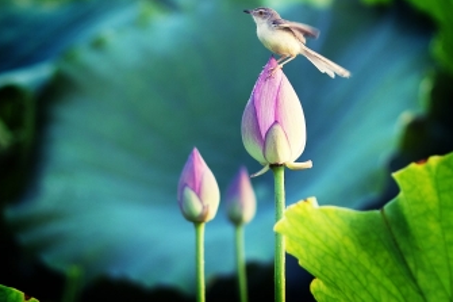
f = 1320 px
**Question:** How big is the small bird perched along its longest side?
**Answer:** 0.13 m

**Question:** How wide does the hand have to open to take the closed lotus bud at (275, 121)?
**Answer:** 0.06 m

**Question:** how big is the small lotus bud at (198, 190) lengthwise
**Answer:** 0.08 m

**Question:** Hey, how wide's the small lotus bud at (198, 190)?
**Answer:** 0.04 m

**Question:** Does the width of the small bird perched exceed 0.02 m? True or false?
**Answer:** true

**Question:** Could you estimate how far the small bird perched is from the camera?
**Answer:** 1.35 m

**Question:** how long the closed lotus bud at (275, 121) is?
**Answer:** 0.10 m

**Question:** how far away is the closed lotus bud at (275, 121) from the camera in this shot
**Answer:** 1.27 m

